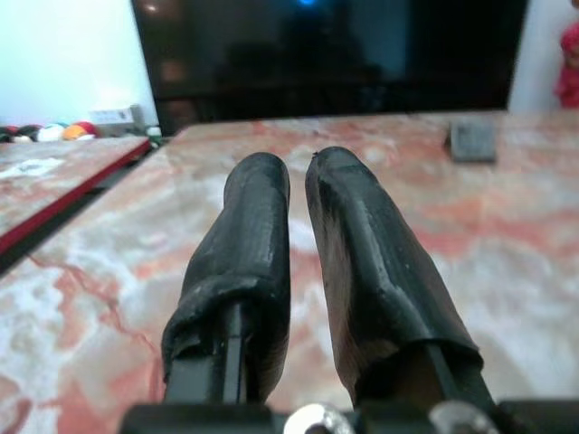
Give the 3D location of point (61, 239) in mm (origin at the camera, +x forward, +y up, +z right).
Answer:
(391, -28, -245)

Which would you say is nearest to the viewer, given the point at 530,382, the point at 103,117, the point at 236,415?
the point at 236,415

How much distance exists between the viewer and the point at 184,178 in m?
0.533

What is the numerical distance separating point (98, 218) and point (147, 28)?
0.781 metres

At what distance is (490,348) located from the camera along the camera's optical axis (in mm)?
223

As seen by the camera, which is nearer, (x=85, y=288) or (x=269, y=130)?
(x=85, y=288)

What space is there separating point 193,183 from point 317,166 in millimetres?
450

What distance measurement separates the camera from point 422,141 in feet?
1.968

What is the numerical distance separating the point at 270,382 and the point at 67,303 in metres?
0.283

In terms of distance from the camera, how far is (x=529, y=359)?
214 mm

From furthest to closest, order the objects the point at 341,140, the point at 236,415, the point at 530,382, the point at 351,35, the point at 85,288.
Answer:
the point at 351,35 → the point at 341,140 → the point at 85,288 → the point at 530,382 → the point at 236,415

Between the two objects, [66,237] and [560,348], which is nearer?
[560,348]

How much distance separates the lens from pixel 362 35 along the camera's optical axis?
948 mm

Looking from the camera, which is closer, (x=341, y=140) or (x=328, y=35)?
(x=341, y=140)

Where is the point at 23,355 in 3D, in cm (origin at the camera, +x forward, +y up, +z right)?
(24.7, -9.8, -18.2)

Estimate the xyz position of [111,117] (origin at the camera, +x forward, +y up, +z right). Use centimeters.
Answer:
(123.3, 33.1, -60.1)

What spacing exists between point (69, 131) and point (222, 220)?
1.391 m

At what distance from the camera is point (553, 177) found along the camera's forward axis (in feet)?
1.463

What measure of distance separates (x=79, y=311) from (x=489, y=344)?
0.985 ft

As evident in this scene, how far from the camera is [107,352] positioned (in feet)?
0.803

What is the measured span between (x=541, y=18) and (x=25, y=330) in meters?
1.308

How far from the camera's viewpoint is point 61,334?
10.31 inches

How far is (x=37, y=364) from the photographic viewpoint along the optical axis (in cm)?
24.0
